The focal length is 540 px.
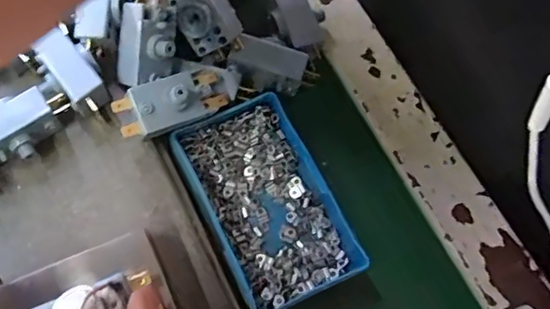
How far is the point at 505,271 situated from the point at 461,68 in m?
0.119

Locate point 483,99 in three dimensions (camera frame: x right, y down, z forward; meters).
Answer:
(0.121, -0.034, 0.358)

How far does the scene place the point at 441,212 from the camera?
13.69 inches

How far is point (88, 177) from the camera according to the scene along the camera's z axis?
29.3cm

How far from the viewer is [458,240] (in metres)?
0.344

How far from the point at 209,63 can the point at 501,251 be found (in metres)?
0.201

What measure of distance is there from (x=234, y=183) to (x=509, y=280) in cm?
16.1

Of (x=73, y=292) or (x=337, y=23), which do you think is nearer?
(x=73, y=292)

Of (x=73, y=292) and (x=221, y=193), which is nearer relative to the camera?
(x=73, y=292)

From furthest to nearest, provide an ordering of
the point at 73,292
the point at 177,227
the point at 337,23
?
the point at 337,23, the point at 177,227, the point at 73,292

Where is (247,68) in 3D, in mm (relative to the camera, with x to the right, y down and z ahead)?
(-19, -54, 339)

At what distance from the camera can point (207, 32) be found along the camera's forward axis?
31.8 centimetres

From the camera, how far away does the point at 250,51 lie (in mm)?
338

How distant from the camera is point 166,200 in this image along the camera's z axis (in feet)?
0.984

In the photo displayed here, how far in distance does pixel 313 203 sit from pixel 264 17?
129 millimetres

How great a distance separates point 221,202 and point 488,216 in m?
0.155

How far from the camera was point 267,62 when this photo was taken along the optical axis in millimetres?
338

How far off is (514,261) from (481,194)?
41 millimetres

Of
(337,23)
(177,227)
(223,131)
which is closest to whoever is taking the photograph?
(177,227)

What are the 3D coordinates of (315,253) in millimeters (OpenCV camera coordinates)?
(21, 56, 326)

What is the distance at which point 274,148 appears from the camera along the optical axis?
337 mm

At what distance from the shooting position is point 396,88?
1.200 ft

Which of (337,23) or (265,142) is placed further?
(337,23)
